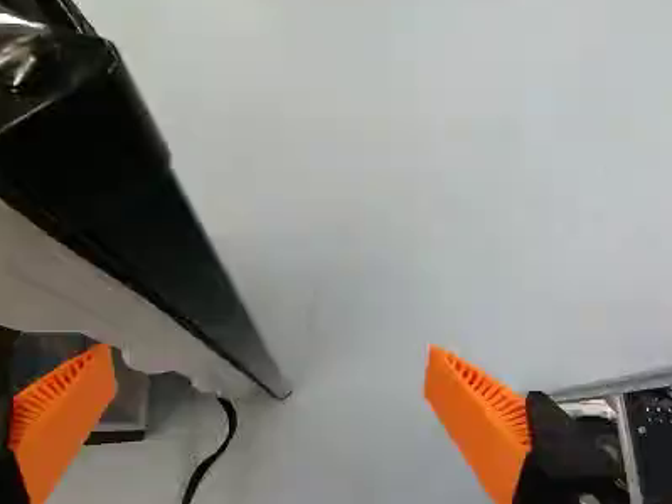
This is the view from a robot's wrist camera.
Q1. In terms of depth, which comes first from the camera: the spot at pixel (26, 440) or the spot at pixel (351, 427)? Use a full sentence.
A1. Comparing how far the spot at pixel (26, 440) and the spot at pixel (351, 427) are from the camera, the nearer is the spot at pixel (26, 440).

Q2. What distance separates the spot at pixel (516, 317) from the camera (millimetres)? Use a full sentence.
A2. The camera sees the spot at pixel (516, 317) at a depth of 899 millimetres.

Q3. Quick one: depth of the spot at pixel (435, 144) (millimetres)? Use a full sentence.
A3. Along the camera's viewing axis, the spot at pixel (435, 144) is 1076 millimetres out.

